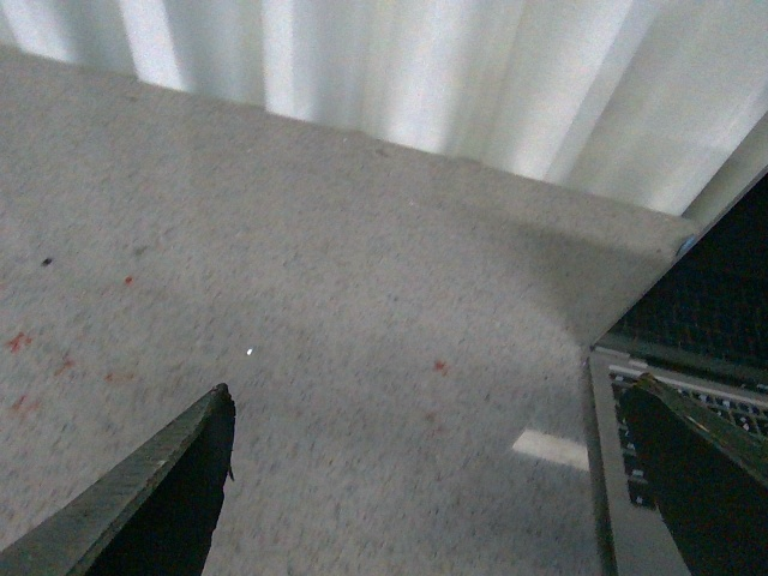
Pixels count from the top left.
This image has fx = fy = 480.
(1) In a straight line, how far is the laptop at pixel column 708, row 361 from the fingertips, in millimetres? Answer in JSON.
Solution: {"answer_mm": 344}
